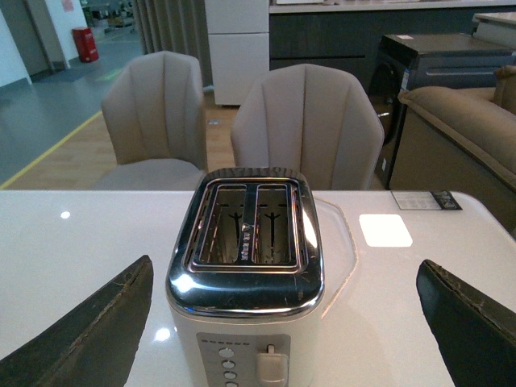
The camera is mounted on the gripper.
**Question:** Please tell me how far I should go up or down in the gripper's frame to center on the toaster near [246, 283]. Report lengths in mm. Answer in a sentence.
**Answer:** The toaster near [246, 283] is 140 mm down.

**Question:** From the tips of the fingers, how far forward along the approach axis is the toaster near [246, 283]? Report lengths in mm. Tell me briefly.
**Answer:** Something like 133 mm.

**Question:** If I wanted my jaws lined up with the toaster near [246, 283], how far would I slide sideways? Report lengths in mm. Tell me briefly.
**Answer:** Something like 19 mm left.

